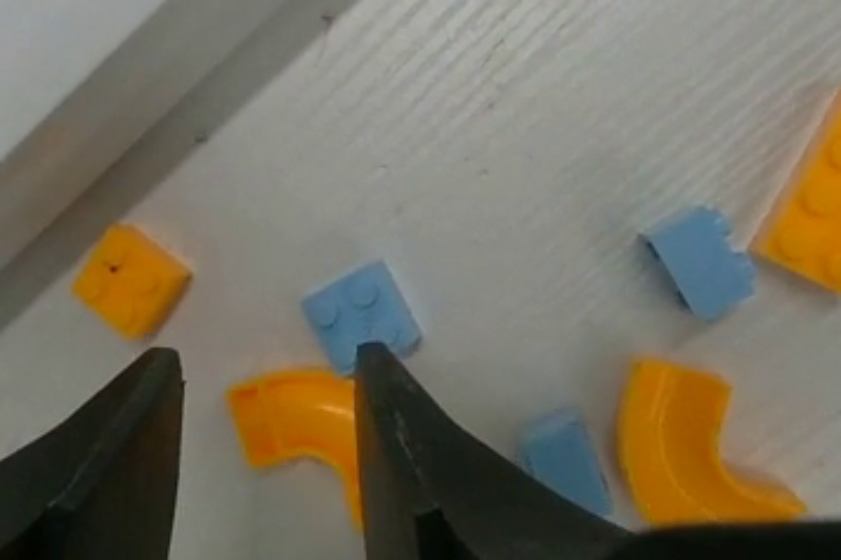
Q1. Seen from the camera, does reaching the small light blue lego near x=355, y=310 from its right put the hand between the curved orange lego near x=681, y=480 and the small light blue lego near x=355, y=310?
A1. yes

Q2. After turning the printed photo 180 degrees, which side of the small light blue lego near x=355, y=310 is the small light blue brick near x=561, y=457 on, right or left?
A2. left

